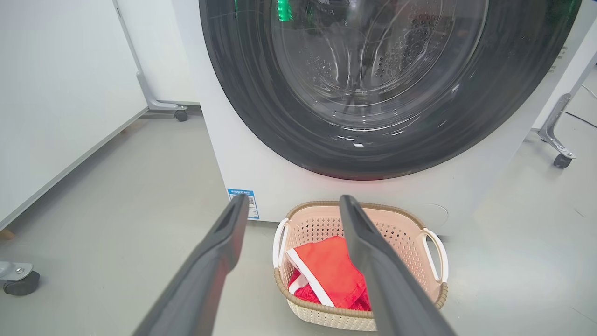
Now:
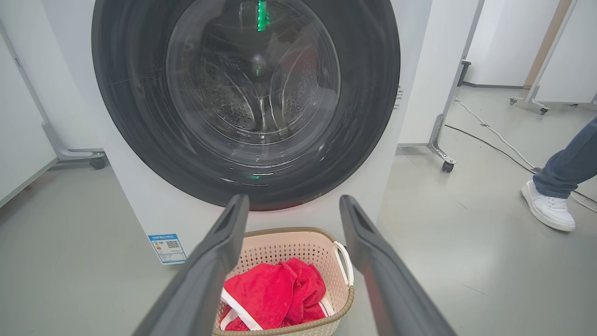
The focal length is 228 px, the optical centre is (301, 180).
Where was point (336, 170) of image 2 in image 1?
[451, 143]
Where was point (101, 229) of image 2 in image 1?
[182, 175]
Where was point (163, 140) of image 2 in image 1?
[256, 88]
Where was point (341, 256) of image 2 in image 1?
[432, 246]
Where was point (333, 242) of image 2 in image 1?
[421, 229]
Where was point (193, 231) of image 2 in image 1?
[269, 190]
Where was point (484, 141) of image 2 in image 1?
out of view
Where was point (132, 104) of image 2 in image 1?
[231, 42]
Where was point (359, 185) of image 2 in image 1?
[467, 167]
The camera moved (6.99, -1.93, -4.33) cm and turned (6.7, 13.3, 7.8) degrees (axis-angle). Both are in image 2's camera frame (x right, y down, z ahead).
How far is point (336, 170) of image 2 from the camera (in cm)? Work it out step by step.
Same point in image 1: (451, 143)
Lens distortion: small
With the camera's turn undone = (451, 143) rotated by (-6.7, -13.3, -7.8) degrees = (379, 158)
Shift in x = 379 - 336 = 43 px
Pixels from centre = 379 - 301 = 78 px
Depth = (focal length * move right - pixels from centre * move ahead) / shift = (228 * 6.99 - 78 * (-4.33)) / 43 = (1593.72 - (-337.74)) / 43 = 1931.46 / 43 = 44.9 cm
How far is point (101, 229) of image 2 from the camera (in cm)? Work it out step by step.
Same point in image 1: (182, 175)
Lens distortion: too large to triangulate
Estimated depth ~ 70.7 cm
